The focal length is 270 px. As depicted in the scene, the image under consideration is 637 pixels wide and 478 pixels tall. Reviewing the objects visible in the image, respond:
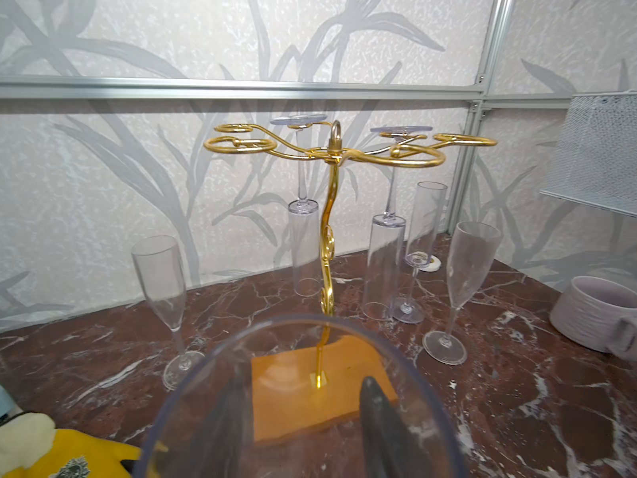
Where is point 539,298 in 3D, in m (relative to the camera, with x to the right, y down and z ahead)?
(0.476, 0.121, 0.608)

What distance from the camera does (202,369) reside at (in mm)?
92

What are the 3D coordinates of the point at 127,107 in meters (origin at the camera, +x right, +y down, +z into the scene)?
(-0.345, -0.222, 0.460)

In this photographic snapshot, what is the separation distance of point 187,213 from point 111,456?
15.96 inches

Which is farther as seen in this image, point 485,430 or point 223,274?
point 223,274

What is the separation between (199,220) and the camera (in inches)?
23.27

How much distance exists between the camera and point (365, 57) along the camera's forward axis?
62.0 cm

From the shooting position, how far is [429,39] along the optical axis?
2.202 feet

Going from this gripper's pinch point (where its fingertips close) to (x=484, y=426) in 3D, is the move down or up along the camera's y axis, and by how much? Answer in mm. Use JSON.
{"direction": "down", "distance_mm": 181}

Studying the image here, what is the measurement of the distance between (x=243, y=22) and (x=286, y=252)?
18.84 inches

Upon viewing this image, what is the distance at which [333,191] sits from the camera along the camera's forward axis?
274 millimetres

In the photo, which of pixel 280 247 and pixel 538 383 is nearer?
pixel 538 383

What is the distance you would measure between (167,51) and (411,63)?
0.551m

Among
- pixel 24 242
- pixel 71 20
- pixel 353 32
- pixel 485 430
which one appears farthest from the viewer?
pixel 353 32

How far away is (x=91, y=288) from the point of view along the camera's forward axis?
541 millimetres

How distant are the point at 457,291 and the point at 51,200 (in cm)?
71.1

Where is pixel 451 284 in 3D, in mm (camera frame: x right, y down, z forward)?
(201, 65, 421)

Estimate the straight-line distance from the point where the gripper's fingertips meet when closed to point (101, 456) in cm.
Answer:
35.7

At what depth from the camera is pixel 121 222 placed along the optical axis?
1.714ft

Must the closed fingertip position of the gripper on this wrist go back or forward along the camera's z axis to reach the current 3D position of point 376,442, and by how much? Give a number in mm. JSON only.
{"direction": "back", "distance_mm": 21}

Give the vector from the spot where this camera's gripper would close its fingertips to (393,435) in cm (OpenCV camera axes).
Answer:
(2.4, -0.4, -2.7)

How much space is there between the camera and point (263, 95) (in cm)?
52.3

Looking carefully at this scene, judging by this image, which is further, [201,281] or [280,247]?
[280,247]

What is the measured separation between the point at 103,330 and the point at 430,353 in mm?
592

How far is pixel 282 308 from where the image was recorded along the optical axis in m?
0.549

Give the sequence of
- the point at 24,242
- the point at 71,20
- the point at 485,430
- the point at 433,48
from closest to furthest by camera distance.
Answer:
the point at 485,430, the point at 71,20, the point at 24,242, the point at 433,48

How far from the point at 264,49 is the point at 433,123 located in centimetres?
50.1
